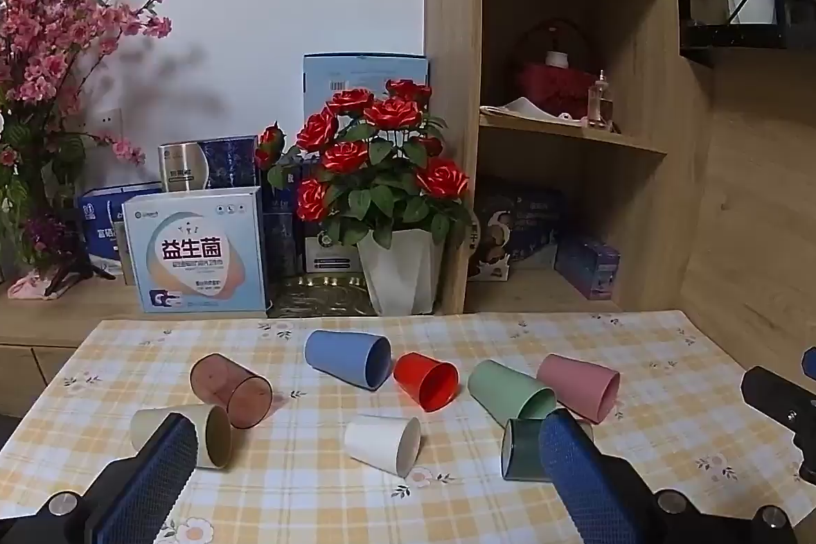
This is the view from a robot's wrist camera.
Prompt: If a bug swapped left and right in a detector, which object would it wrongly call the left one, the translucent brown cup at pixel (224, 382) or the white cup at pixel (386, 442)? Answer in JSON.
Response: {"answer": "the white cup"}

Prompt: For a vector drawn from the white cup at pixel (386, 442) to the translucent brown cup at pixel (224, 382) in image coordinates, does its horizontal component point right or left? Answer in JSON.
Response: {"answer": "left"}

